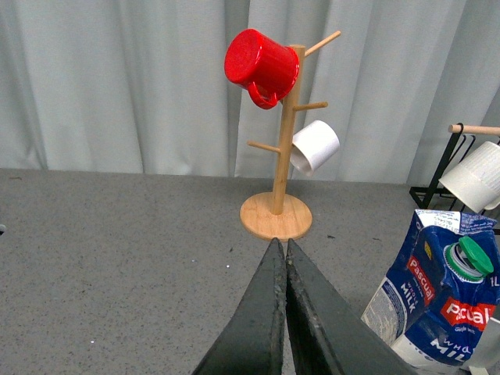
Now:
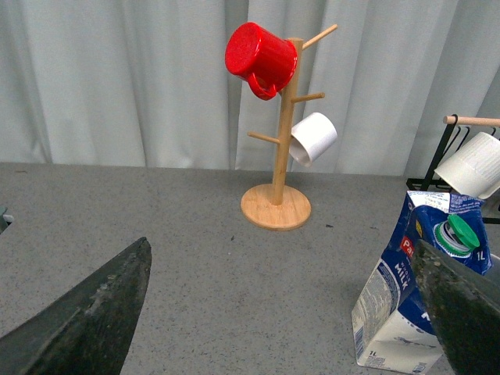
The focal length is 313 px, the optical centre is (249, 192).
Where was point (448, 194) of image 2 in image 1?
[458, 213]
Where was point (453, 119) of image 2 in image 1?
[458, 127]
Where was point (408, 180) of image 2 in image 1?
[412, 188]
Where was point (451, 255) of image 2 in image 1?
[463, 280]
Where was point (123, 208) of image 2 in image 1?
[119, 218]
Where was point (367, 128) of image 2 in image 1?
[370, 135]
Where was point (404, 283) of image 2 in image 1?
[411, 306]
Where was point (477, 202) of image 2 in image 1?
[490, 223]
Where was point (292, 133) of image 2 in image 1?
[293, 141]
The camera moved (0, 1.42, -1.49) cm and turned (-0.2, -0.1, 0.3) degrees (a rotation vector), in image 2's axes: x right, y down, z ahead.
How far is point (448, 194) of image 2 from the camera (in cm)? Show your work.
Match in image 1: (458, 213)
Lens distortion: small
Corrected for the turn = (458, 213) rotated by (0.2, 0.1, -0.3) degrees = (459, 211)
Disparity in y = 211 - 194 = 17 px
Pixels from centre = 211 - 192 = 19 px
Depth = (focal length · move down - pixels from centre · move ahead) / disparity = (313 · 1.42 - 19 · (-1.49)) / 17 = (444.46 - (-28.31)) / 17 = 472.77 / 17 = 27.8 cm
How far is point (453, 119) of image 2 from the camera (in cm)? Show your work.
Match in image 1: (458, 127)
Lens distortion: small
Corrected for the turn = (458, 127) rotated by (0.2, 0.1, -0.3) degrees = (459, 125)
Disparity in x = 459 - 453 = 6 px, too small to triangulate
Depth ≈ 53.4 cm
